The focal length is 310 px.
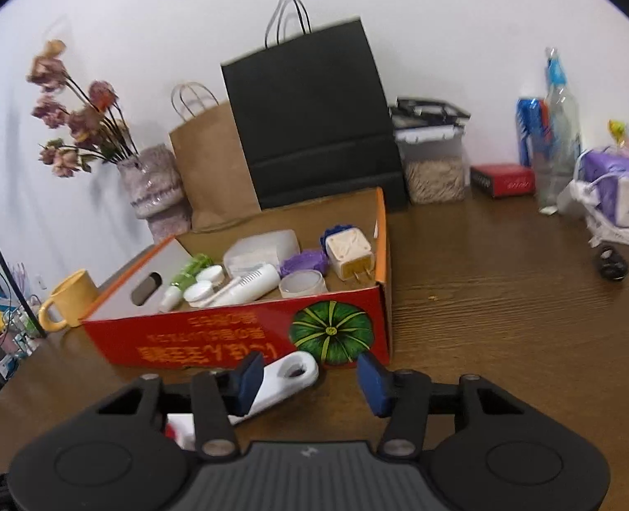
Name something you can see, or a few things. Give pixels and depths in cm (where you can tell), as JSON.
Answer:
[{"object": "red packet", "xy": [502, 179], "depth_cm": 41.6}, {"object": "brush handle", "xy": [285, 379], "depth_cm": 19.5}, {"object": "clear case", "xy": [264, 247]}, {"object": "white charger", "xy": [349, 253], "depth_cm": 31.3}, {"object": "food container", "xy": [432, 152], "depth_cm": 43.9}]

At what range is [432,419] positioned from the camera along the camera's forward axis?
0.15m

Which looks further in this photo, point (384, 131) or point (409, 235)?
point (384, 131)

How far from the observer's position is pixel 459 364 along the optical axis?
190mm

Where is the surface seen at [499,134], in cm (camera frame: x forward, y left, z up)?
(47.1, -34.4, 23.6)

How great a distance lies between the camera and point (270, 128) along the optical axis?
47.8 centimetres

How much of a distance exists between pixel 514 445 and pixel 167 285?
1.443ft

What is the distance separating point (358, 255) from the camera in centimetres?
31.0

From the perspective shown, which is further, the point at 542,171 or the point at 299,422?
the point at 542,171

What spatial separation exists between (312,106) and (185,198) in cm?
38.4

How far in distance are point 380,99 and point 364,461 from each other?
0.46 meters

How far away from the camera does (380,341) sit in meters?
0.20

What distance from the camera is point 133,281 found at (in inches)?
14.18

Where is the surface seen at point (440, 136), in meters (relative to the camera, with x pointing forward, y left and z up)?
(0.409, -0.187, 0.181)

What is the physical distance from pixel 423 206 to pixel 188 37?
60.6 centimetres

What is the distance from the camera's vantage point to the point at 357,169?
0.47 metres

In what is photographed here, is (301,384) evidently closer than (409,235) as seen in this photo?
Yes

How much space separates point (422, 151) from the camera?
443 mm
